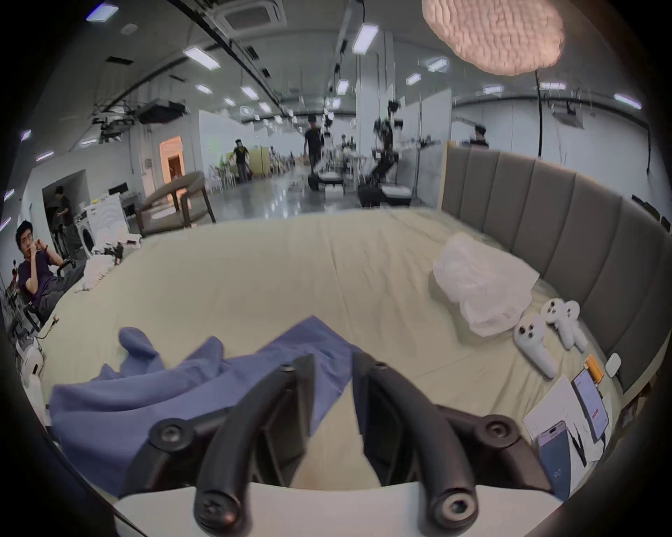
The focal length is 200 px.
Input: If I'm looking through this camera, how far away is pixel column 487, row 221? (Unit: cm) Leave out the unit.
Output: 60.6
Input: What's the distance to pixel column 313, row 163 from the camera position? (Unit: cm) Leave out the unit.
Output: 367.2
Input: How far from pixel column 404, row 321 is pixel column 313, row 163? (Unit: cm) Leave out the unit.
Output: 407.4
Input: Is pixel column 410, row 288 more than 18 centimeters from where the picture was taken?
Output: Yep.
